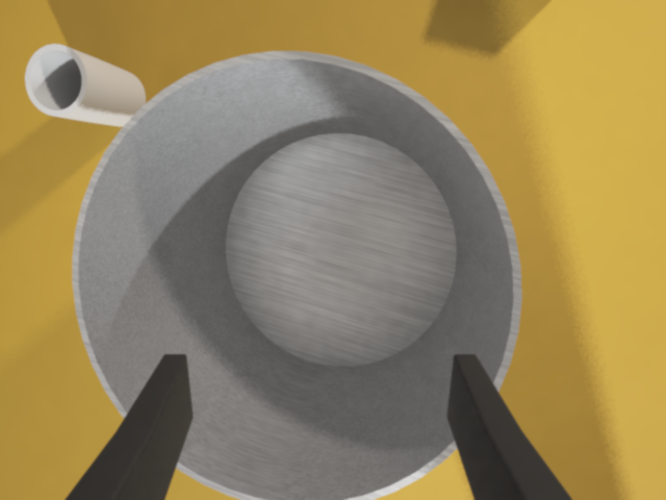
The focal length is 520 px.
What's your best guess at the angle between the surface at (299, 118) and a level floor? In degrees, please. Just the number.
79
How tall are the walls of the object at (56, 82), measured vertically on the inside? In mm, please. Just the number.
50
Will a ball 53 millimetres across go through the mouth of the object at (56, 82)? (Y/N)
N
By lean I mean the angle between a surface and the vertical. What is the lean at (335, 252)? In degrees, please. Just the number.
90
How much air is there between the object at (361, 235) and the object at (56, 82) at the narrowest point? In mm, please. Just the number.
65
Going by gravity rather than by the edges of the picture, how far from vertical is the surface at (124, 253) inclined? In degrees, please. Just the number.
3
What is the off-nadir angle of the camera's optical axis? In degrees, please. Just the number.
13
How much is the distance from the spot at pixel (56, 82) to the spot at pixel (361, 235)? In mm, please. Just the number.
181
